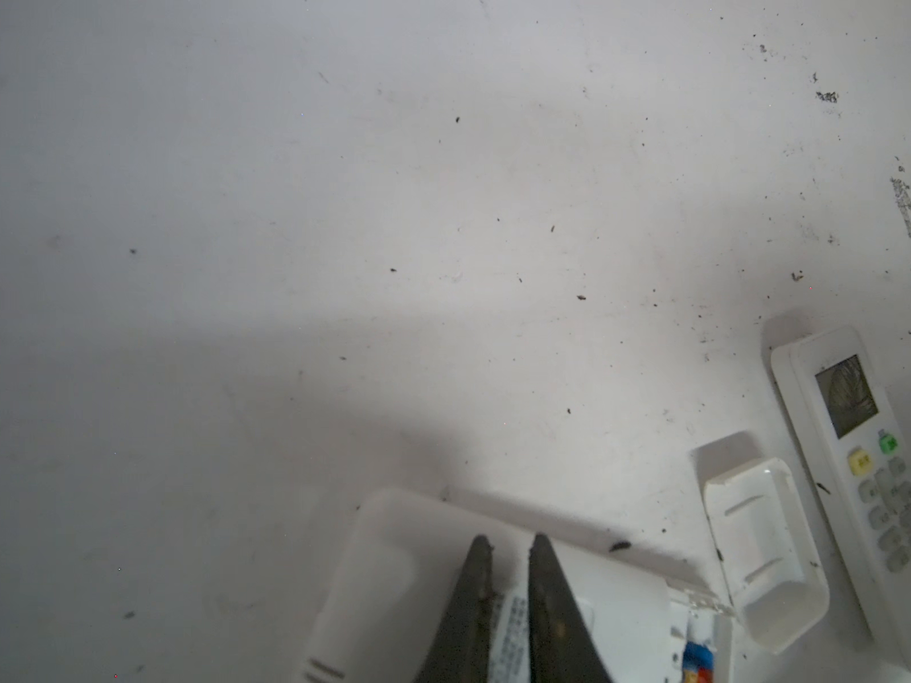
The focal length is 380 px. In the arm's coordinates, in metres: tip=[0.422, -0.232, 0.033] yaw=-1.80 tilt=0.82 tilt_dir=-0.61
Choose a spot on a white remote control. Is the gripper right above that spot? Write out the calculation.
White remote control: at (896, 556)
Spot straight below the gripper: (495, 548)
Offset right in the picture ≈ 0.175 m
Offset up in the picture ≈ -0.016 m
Picture right, in the arm's axes = (cos(yaw), sin(yaw)) = (cos(-1.80), sin(-1.80)) = (-0.227, -0.974)
Picture up, in the arm's axes = (-sin(yaw), cos(yaw)) = (0.974, -0.227)
Move = offset right × picture right + offset up × picture up = 0.175 × (-0.227, -0.974) + (-0.016) × (0.974, -0.227) = (-0.055, -0.167) m
New position = tip + move = (0.422, -0.232) + (-0.055, -0.167) = (0.367, -0.399) m
Distance to move = √((-0.055)² + (-0.167)²) = 0.176 m
Lined up (within 0.02 m)? 0.176 ≥ 0.02, so no
